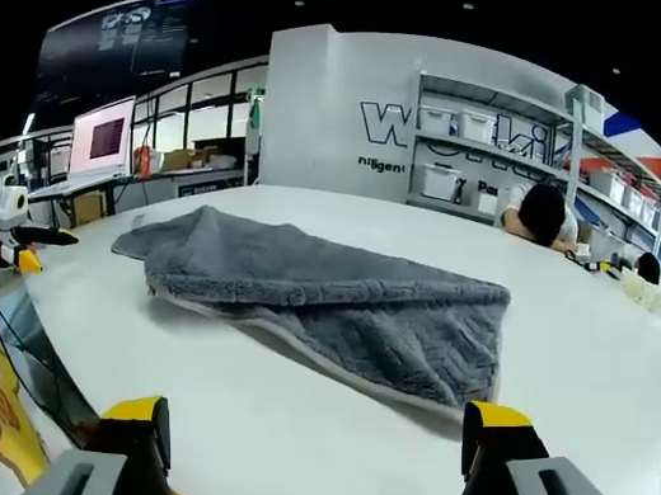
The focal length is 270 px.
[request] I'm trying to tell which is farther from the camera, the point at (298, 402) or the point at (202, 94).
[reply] the point at (202, 94)
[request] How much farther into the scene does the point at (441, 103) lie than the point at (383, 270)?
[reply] 1.90 m
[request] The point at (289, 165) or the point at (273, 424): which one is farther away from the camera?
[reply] the point at (289, 165)
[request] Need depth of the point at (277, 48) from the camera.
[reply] 2.45 m
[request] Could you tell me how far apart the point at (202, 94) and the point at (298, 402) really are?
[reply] 4.83 m
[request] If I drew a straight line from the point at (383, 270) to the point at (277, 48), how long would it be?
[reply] 3.22 m
